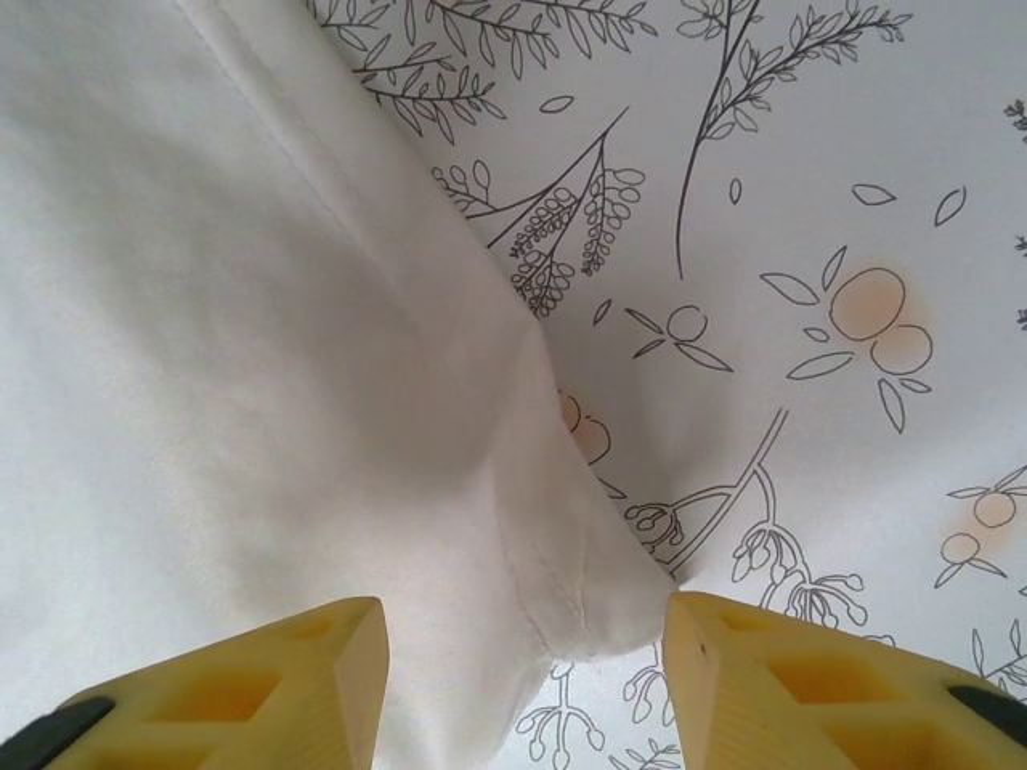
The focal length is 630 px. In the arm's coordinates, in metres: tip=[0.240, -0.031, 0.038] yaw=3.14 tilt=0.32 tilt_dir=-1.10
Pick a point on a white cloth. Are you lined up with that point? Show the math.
White cloth: pixel (280, 405)
Spot straight below the gripper: (543, 558)
Gap right in the picture ≈ -0.050 m
Gap up in the picture ≈ 0.029 m
Picture right, in the arm's axes = (cos(yaw), sin(yaw)) = (cos(3.14), sin(3.14)) = (-1.000, 0.002)
Picture up, in the arm's axes = (-sin(yaw), cos(yaw)) = (-0.002, -1.000)
Move = gap right * picture right + gap up * picture up = -0.050 * (-1.000, 0.002) + 0.029 * (-0.002, -1.000) = (0.050, -0.029) m
Goal = tip + move = (0.240, -0.031) + (0.050, -0.029) = (0.290, -0.060) m
Distance to move = sqrt(0.050^2 + (-0.029)^2) = 0.058 m
Lined up (within 0.02 m)? 0.058 >= 0.02, so no
